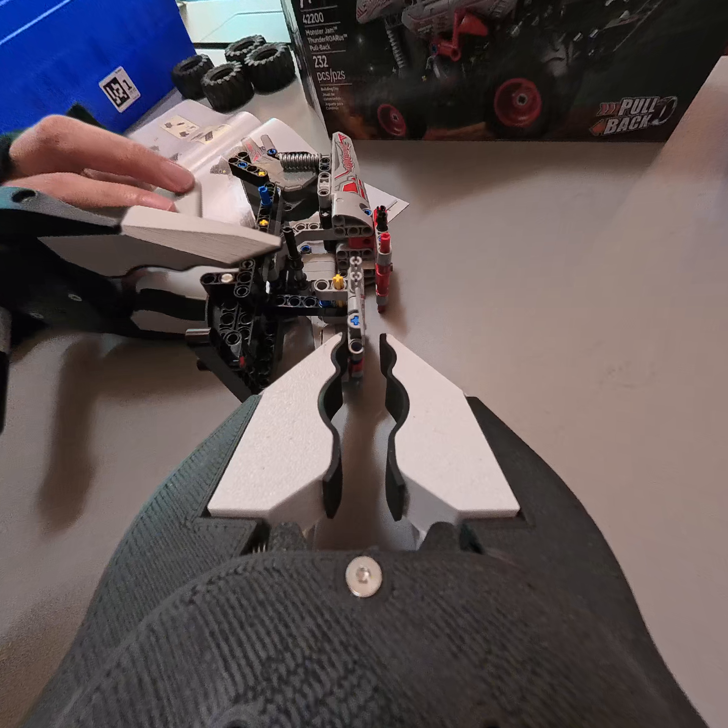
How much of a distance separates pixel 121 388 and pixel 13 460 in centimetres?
8.0

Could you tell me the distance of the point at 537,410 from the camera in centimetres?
15.1

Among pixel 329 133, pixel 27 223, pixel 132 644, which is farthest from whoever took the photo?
pixel 329 133

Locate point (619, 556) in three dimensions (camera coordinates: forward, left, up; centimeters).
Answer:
(12.1, -10.1, -7.7)

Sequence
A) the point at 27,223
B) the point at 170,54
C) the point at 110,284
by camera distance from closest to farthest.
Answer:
the point at 27,223, the point at 110,284, the point at 170,54

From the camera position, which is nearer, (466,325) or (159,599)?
(159,599)

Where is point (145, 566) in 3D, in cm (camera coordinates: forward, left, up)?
(5.4, 3.9, -3.6)

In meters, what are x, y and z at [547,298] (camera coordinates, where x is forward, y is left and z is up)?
(0.176, -0.106, 0.038)

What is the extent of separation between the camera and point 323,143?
29.3 cm

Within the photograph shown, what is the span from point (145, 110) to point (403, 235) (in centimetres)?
44.8

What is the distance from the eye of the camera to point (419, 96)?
0.236m

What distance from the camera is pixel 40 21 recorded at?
303mm

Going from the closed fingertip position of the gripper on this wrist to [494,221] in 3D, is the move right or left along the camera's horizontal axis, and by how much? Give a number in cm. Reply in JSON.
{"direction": "right", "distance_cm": 8.9}

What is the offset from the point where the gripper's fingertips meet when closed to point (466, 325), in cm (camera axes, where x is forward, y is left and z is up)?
(2.7, -6.0, 0.8)

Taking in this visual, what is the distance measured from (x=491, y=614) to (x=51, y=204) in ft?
0.650

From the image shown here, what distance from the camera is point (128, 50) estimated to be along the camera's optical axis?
1.222 feet

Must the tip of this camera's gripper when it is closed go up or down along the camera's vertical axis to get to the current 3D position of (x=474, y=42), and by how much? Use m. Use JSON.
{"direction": "up", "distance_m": 0.194}

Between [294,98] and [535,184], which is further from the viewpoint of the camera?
[294,98]

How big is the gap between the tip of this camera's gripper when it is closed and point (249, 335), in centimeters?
5.4

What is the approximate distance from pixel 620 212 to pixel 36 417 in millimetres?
413

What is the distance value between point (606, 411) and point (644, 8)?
21.6 centimetres

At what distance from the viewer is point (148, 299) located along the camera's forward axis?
0.602 feet

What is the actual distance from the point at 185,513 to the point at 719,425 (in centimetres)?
20.4

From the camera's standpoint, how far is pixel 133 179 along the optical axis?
6.33 inches

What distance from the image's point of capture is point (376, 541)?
14.0cm

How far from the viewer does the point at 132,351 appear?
224mm

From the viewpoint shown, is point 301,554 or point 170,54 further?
point 170,54
